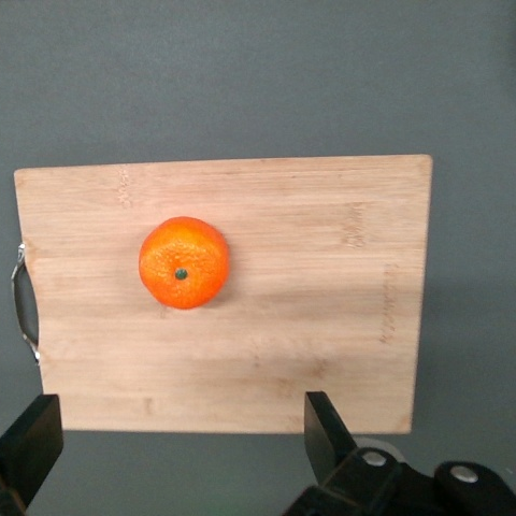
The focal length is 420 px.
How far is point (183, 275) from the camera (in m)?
0.29
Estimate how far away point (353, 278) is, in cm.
33.8
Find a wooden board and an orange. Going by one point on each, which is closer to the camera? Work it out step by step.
Wooden board: pixel (316, 311), depth: about 34.6 cm
Orange: pixel (184, 253), depth: about 28.8 cm
Compare the depths: 28.8 < 34.6
Closer to the camera: orange
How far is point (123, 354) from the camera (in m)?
0.37
